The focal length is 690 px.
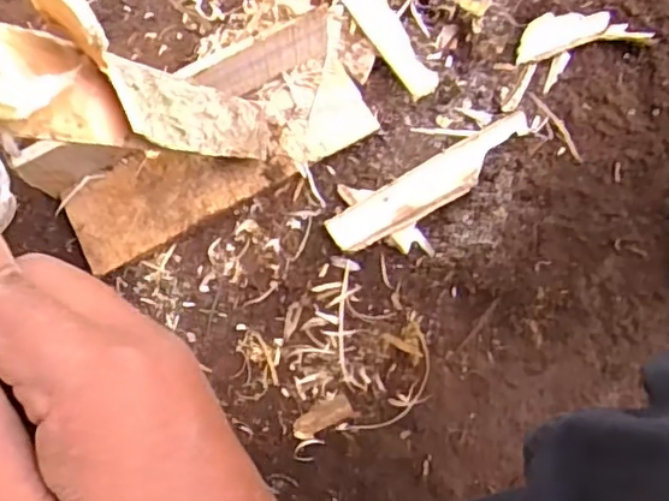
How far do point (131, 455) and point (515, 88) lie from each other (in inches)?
22.81

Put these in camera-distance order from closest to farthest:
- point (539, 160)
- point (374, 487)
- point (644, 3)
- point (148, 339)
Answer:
point (148, 339) < point (374, 487) < point (539, 160) < point (644, 3)

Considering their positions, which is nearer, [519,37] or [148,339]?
[148,339]

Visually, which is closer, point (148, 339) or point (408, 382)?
point (148, 339)

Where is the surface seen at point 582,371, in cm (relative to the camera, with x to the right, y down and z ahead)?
(20.0, 9.9, 57.7)

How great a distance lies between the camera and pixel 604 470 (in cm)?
26.3

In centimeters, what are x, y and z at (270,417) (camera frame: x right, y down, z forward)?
(-5.6, 14.3, 58.0)

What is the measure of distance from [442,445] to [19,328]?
470 mm

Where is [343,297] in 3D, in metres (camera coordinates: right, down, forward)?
(0.006, 0.041, 0.598)

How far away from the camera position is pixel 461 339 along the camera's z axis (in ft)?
1.936

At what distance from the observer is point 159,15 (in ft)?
2.308

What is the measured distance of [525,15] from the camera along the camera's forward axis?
0.700 meters

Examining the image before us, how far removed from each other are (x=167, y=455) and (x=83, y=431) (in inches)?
0.81

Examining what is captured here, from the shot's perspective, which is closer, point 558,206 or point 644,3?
point 558,206

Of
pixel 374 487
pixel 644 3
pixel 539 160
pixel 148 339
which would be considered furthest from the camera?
pixel 644 3

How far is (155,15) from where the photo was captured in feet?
2.311

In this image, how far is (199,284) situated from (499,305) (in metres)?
0.261

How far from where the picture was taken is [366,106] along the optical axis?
2.082ft

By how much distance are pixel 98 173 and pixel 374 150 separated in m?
0.252

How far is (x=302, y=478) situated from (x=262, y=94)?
1.130ft

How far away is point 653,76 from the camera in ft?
2.254

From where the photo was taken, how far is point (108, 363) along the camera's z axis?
16.1 centimetres

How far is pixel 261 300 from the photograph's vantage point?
1.985 ft
